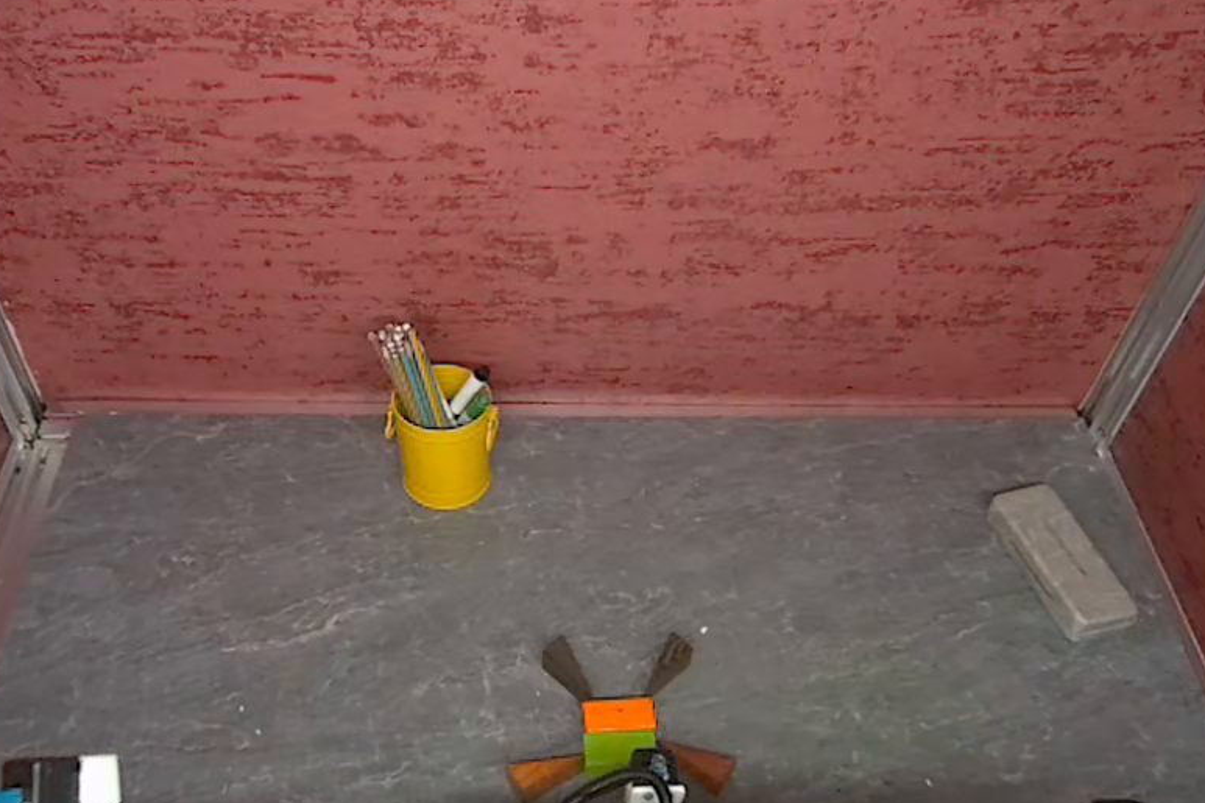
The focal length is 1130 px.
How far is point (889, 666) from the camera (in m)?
1.04
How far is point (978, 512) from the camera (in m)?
1.15
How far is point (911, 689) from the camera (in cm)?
102.5
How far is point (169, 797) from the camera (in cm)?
94.6
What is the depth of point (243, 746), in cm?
97.9
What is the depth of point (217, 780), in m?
0.96
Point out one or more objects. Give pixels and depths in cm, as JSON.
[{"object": "dark triangle block", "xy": [560, 657], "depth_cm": 101.3}, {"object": "orange rectangular block", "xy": [600, 714], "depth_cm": 97.0}, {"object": "yellow metal pencil bucket", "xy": [446, 468], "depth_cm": 111.9}, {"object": "grey marbled pencil case", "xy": [1048, 544], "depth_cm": 108.6}]
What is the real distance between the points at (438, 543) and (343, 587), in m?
0.10
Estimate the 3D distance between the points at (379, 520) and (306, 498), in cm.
8.0
